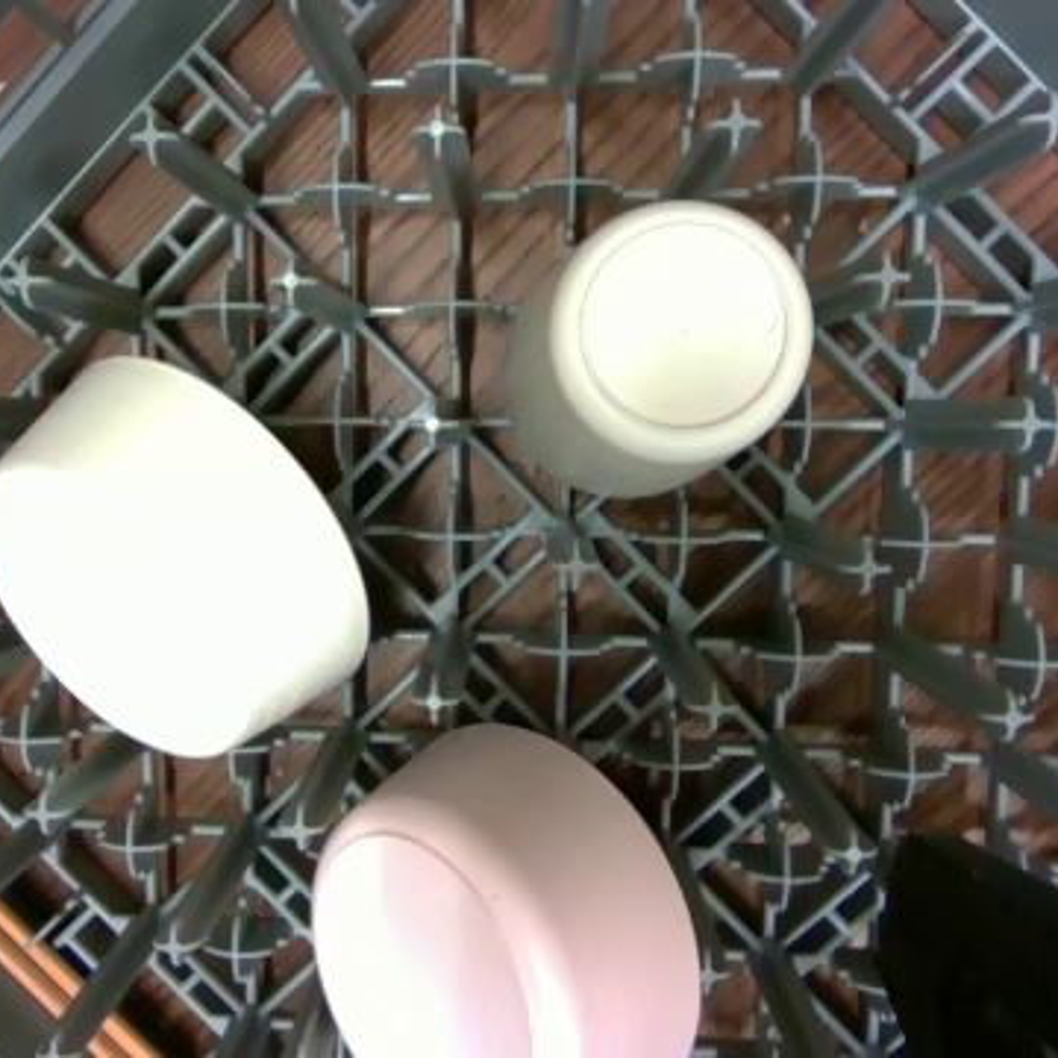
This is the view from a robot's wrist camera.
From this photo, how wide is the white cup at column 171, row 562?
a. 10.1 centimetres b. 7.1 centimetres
a. 10.1 centimetres
